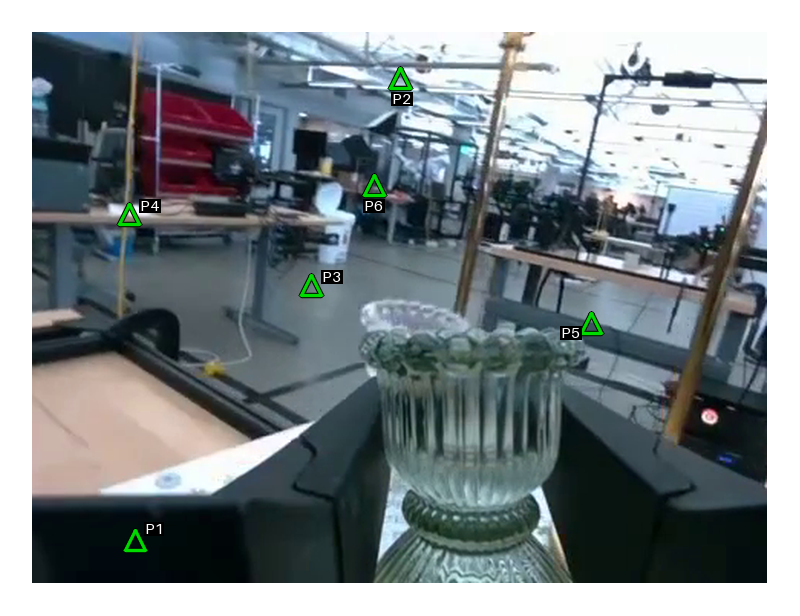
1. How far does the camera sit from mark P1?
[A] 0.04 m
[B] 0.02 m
A
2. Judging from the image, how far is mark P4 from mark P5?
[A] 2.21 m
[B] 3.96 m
A
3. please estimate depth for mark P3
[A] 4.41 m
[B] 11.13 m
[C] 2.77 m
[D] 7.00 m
A
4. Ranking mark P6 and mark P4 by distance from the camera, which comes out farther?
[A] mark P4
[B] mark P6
B
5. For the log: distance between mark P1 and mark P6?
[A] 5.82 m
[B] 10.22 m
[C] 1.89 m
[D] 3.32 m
A
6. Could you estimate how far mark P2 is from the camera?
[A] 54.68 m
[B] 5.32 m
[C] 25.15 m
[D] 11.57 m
B
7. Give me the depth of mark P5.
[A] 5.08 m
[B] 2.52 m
B
